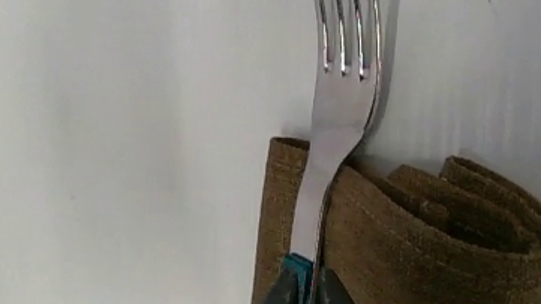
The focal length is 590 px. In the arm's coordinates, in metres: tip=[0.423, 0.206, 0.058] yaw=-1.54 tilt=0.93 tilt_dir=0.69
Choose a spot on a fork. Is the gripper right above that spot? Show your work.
Fork: at (348, 48)
Going straight down, the gripper lands at: (347, 268)
Gap right in the picture ≈ -0.013 m
Gap up in the picture ≈ 0.060 m
Picture right, in the arm's axes = (cos(yaw), sin(yaw)) = (cos(-1.54), sin(-1.54)) = (0.031, -1.000)
Picture up, in the arm's axes = (-sin(yaw), cos(yaw)) = (1.000, 0.031)
Move = gap right · picture right + gap up · picture up = -0.013 · (0.031, -1.000) + 0.060 · (1.000, 0.031) = (0.060, 0.015) m
Target = tip + move = (0.423, 0.206) + (0.060, 0.015) = (0.483, 0.221) m
Distance to move = √(0.060² + 0.015²) = 0.062 m
Lined up (within 0.02 m)? 0.062 ≥ 0.02, so no
